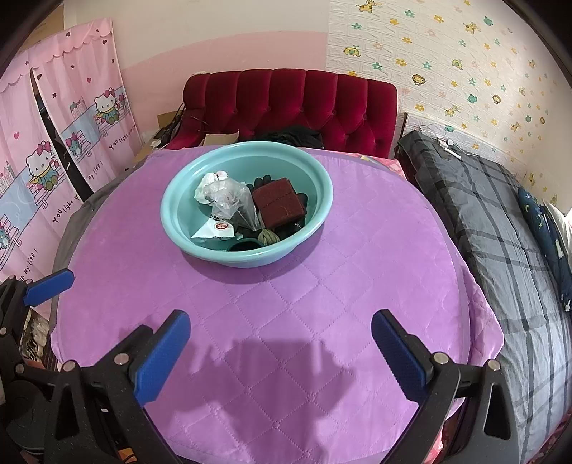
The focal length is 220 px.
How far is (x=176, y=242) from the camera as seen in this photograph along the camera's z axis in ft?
0.854

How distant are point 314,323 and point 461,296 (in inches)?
10.77

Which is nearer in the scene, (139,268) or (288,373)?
(288,373)

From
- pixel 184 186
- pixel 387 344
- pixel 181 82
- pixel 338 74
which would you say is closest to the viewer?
pixel 387 344

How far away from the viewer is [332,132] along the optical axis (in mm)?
1118

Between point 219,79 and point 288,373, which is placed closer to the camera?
point 288,373

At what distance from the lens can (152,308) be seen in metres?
0.294

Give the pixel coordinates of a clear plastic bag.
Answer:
[233,200]

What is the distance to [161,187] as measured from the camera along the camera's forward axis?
470mm

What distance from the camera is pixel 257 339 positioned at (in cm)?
27.2

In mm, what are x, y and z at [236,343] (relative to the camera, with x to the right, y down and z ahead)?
(-68, 152, 268)

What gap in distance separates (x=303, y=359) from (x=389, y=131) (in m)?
1.241

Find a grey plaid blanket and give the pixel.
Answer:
[494, 229]

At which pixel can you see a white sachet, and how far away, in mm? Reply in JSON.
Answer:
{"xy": [215, 229], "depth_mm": 341}

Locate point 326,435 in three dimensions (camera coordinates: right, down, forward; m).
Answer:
(0.053, 0.253, 0.184)

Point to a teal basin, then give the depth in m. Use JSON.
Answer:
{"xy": [322, 186], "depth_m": 0.332}

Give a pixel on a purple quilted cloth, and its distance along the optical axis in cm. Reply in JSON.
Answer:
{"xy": [322, 286], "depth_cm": 32.1}

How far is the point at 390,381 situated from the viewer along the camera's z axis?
0.726ft

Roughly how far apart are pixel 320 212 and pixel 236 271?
161mm

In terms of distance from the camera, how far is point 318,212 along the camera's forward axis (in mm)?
292

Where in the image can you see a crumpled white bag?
(208, 182)

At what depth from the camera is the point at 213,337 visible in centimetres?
27.3

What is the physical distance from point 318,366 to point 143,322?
0.906 ft
